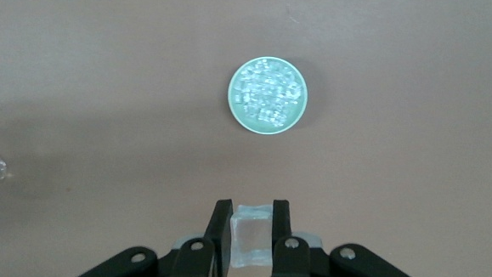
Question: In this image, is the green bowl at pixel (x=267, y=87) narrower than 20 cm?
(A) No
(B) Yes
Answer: (B)

